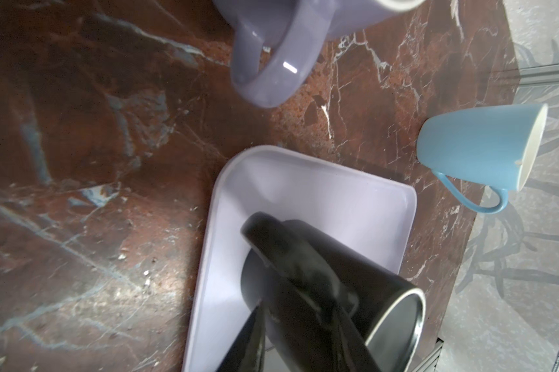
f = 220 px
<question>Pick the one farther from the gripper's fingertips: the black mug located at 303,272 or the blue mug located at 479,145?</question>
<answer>the blue mug</answer>
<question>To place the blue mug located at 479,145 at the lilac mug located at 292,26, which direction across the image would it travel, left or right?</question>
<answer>left</answer>
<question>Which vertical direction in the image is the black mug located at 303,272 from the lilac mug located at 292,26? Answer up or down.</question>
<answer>down</answer>
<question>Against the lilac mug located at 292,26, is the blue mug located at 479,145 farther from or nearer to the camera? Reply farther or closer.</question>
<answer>farther</answer>
